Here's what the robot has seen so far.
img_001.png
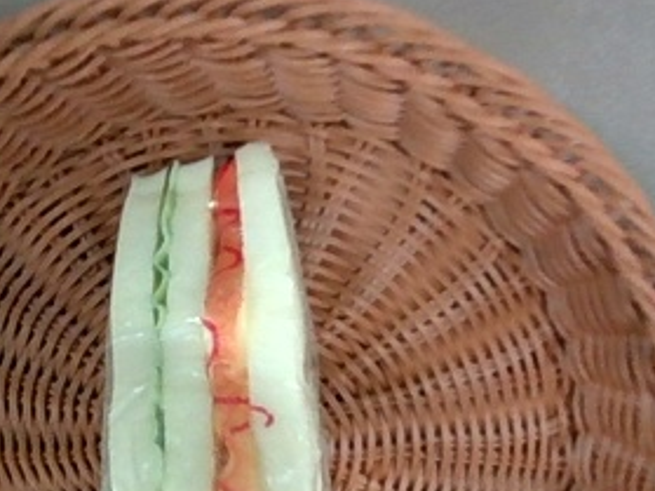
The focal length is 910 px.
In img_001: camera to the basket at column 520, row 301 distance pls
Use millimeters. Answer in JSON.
{"value_mm": 297}

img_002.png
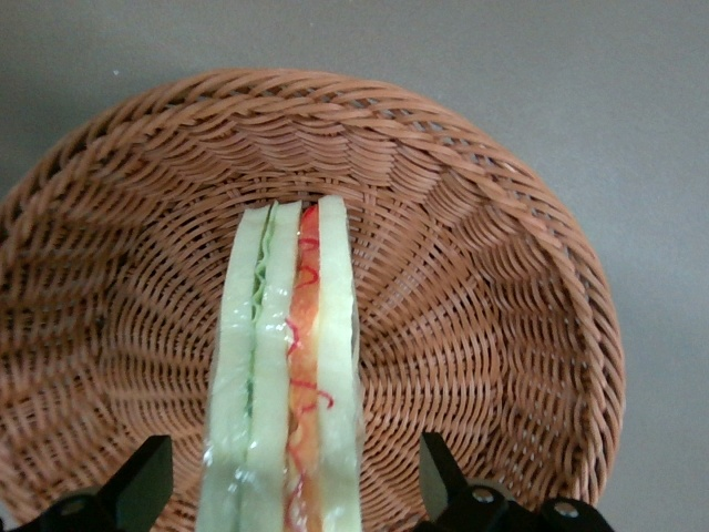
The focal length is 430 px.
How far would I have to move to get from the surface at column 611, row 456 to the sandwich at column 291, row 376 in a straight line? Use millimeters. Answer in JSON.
{"value_mm": 149}

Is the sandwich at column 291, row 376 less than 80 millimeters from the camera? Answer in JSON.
{"value": false}

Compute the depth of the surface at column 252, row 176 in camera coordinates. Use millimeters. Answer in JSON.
{"value_mm": 199}

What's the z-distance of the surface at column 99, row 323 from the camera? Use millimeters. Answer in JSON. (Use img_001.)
{"value_mm": 300}

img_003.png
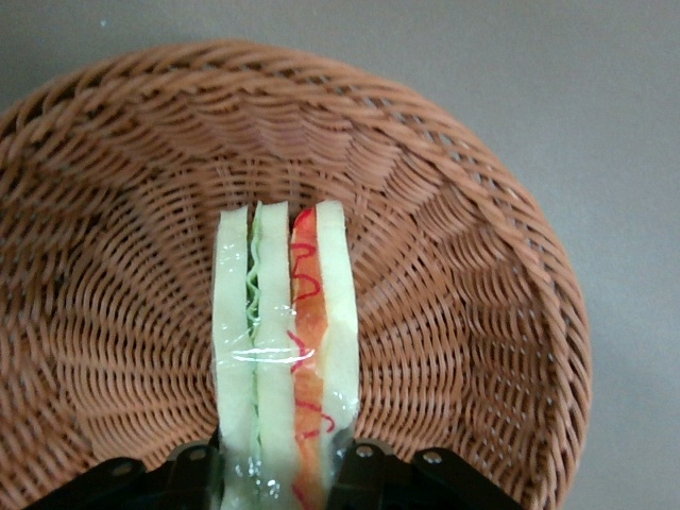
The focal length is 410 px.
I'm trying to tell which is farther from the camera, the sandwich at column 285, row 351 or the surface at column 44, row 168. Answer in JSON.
{"value": "surface at column 44, row 168"}

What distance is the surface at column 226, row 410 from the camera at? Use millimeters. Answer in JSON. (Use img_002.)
{"value_mm": 142}

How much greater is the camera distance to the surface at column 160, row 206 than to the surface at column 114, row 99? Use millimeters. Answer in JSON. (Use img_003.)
{"value_mm": 51}

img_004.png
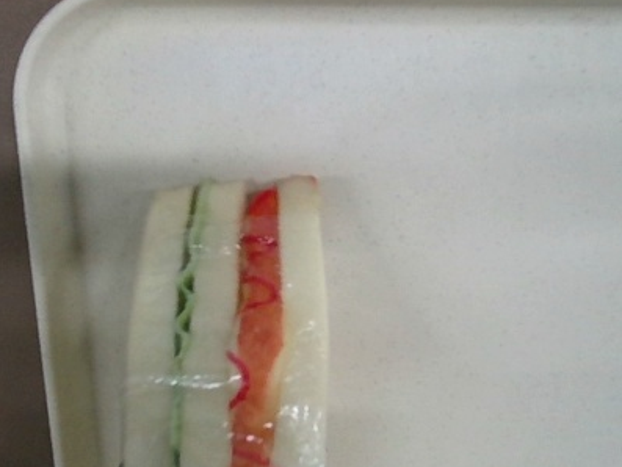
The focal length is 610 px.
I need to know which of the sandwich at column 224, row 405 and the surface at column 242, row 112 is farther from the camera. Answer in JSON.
{"value": "surface at column 242, row 112"}

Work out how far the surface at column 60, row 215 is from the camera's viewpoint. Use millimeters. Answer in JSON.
{"value_mm": 182}

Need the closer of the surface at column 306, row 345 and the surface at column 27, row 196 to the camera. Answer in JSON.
{"value": "surface at column 306, row 345"}

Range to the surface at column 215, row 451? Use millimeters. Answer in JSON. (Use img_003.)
{"value_mm": 116}

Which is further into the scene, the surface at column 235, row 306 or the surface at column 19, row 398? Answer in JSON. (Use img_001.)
{"value": "surface at column 19, row 398"}

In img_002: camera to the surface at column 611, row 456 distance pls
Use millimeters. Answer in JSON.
{"value_mm": 189}

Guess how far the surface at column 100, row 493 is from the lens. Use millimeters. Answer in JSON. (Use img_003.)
{"value_mm": 94}

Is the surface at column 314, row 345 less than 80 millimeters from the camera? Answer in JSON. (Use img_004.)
{"value": false}

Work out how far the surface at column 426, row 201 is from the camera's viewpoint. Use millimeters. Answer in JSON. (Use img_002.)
{"value_mm": 197}

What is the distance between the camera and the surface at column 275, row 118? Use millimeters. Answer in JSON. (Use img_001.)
{"value_mm": 287}

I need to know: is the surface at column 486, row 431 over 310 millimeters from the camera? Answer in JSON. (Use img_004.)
{"value": false}

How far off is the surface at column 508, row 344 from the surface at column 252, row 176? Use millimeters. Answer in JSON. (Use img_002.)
{"value_mm": 153}

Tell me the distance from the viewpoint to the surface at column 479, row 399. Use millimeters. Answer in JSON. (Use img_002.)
{"value_mm": 229}

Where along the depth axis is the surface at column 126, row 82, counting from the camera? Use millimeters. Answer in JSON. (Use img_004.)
{"value_mm": 179}

